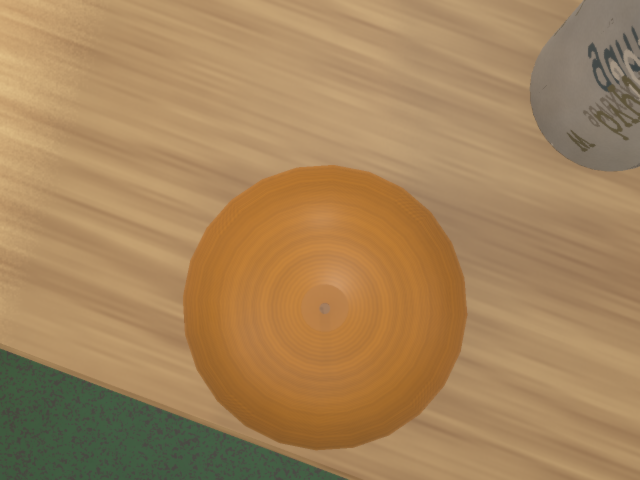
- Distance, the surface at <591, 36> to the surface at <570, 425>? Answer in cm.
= 12.9
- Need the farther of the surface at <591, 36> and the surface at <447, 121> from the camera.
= surface at <447, 121>
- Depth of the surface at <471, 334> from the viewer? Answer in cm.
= 28.0
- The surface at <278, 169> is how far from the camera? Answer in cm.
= 28.4
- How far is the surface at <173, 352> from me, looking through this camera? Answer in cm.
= 28.0
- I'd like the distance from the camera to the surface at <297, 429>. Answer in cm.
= 21.9
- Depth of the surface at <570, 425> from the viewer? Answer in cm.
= 27.8
